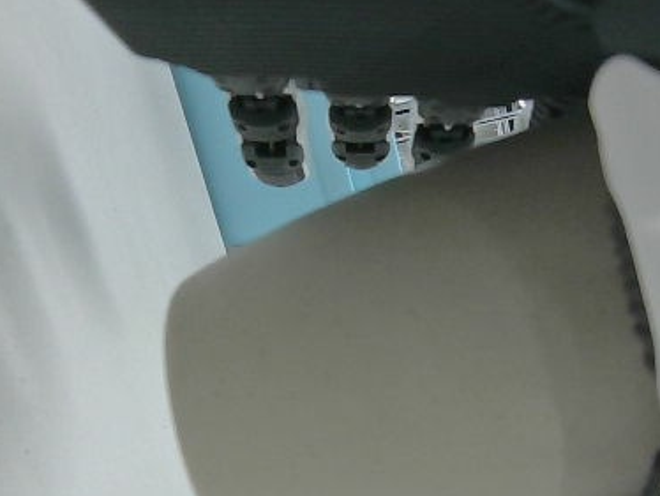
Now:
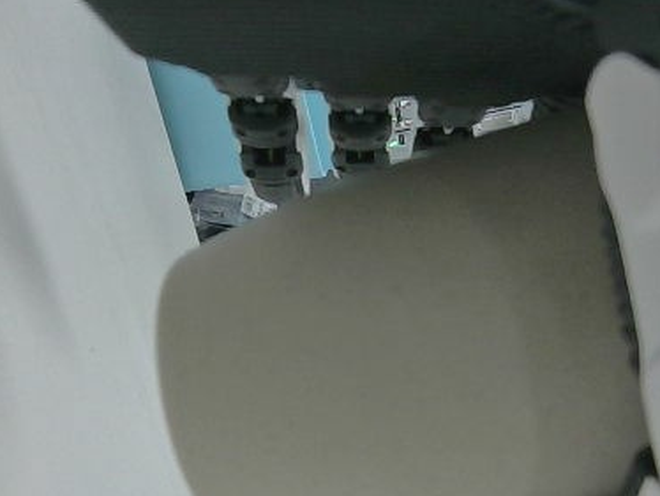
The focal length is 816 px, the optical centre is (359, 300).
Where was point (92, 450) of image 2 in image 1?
out of view
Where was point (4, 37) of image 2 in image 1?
[77, 126]
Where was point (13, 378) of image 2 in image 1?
[107, 471]
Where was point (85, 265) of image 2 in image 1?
[154, 342]
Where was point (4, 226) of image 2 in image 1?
[89, 318]
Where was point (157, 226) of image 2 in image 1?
hidden
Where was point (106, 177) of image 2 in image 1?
[165, 248]
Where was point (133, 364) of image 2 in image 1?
hidden
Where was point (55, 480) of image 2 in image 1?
out of view
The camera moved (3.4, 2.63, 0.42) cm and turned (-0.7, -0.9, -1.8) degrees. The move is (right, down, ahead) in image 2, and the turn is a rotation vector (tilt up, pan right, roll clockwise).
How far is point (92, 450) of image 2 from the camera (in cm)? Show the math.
Match in image 1: out of view, so can't triangulate
Depth by eye ≈ 32.5 cm
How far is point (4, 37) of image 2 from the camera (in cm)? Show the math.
Match in image 1: (77, 126)
Lens distortion: small
With the camera's turn undone = (77, 126) rotated by (0.7, 0.9, 1.8) degrees = (96, 108)
Disparity in x = 96 - 4 = 92 px
Pixels from centre = 96 - 359 = -263 px
Depth = (focal length × move right - pixels from centre × move ahead) / disparity = (816 × 3.4 - (-263) × 0.42) / 92 = (2774.4 - (-110.46)) / 92 = 2884.86 / 92 = 31.4 cm
